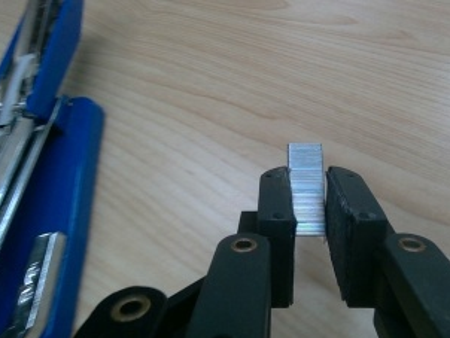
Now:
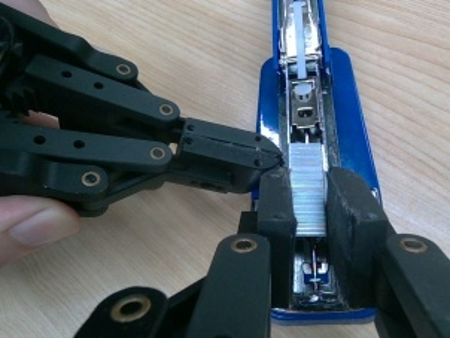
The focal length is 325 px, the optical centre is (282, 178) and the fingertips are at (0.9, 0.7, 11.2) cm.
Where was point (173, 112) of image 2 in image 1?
out of view
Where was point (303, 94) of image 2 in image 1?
out of view
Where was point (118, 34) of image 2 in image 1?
out of view
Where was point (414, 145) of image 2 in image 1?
[140, 186]
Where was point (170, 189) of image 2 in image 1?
out of view
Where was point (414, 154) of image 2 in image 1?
[136, 194]
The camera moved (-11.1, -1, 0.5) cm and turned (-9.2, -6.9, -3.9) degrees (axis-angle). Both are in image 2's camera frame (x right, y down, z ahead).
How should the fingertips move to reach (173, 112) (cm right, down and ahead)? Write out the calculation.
In image 1: out of view, so can't triangulate
Depth: about 11.9 cm
Right of the camera = (x - centre x) * depth / focal length = (173 - 282) * 11.9 / 325 = -4.0 cm
Down from the camera = (y - centre y) * depth / focal length = (112 - 178) * 11.9 / 325 = -2.4 cm
Offset = (right, down, depth) - fingertips = (-4.0, -2.4, 11.9) - (0.9, 0.7, 11.2) = (-4.9, -3.1, 0.7) cm
Between the fingers? no
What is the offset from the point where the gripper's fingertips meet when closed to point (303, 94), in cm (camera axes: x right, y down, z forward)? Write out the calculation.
In image 1: out of view, so can't triangulate
Depth: about 13.4 cm
Right of the camera = (x - centre x) * depth / focal length = (303 - 282) * 13.4 / 325 = 0.9 cm
Down from the camera = (y - centre y) * depth / focal length = (94 - 178) * 13.4 / 325 = -3.5 cm
Offset = (right, down, depth) - fingertips = (0.9, -3.5, 13.4) - (0.9, 0.7, 11.2) = (0.0, -4.2, 2.2) cm
Between the fingers? no
